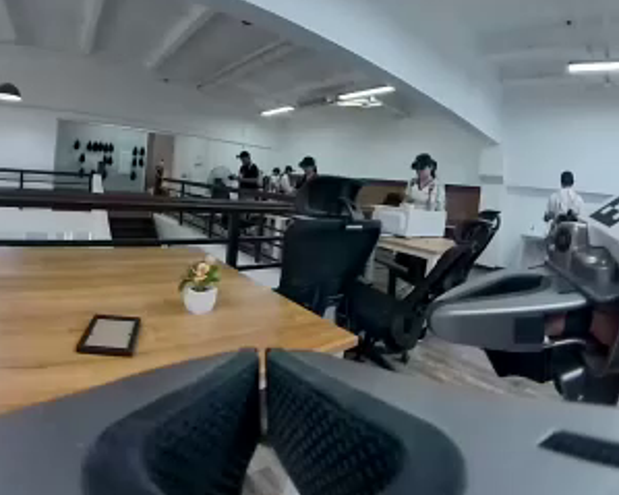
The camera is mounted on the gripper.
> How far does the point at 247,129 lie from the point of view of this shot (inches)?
211.3 inches
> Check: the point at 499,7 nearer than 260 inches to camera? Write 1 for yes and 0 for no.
1
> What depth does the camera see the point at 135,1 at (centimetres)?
297.9 centimetres
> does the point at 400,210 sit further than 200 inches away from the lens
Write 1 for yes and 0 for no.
0
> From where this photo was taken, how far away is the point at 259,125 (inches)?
214.1 inches
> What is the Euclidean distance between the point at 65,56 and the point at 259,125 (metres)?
3.808 metres
